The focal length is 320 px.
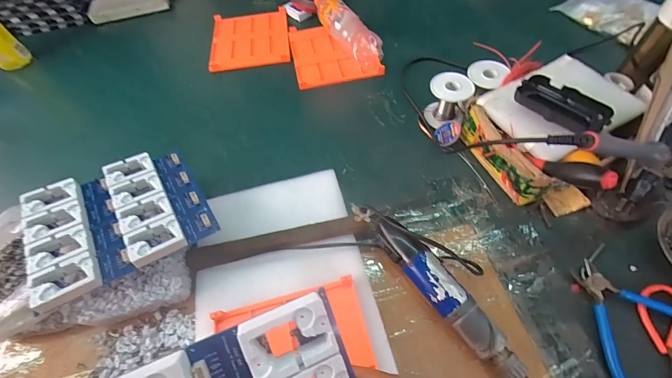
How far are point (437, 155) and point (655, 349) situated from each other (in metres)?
0.330

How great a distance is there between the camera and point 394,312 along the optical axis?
0.377 meters

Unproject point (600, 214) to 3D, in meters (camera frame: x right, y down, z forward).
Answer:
(0.349, 0.033, 0.425)

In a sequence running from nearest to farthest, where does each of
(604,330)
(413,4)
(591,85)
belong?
(604,330)
(591,85)
(413,4)

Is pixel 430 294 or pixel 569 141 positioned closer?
pixel 569 141

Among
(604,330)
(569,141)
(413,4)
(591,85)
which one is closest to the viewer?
(569,141)

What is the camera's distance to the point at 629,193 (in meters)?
0.414

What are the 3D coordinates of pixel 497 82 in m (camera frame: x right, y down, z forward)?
(0.249, -0.164, 0.496)

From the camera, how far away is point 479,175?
1.571ft

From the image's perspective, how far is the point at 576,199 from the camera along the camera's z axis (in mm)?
439

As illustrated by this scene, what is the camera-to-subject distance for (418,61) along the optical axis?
62.3cm

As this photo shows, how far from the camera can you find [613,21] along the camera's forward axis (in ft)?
2.071

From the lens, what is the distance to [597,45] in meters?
0.612

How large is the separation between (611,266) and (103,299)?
24.12 inches

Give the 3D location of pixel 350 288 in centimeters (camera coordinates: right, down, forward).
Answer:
(1.7, 11.7, 37.8)

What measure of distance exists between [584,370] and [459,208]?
0.712ft

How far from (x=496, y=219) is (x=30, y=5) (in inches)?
40.86

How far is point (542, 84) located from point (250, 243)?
1.468 ft

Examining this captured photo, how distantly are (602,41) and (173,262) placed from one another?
82.8cm

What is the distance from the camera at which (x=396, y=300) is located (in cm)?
38.5

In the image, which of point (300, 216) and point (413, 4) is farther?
point (413, 4)

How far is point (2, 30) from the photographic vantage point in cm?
65.6
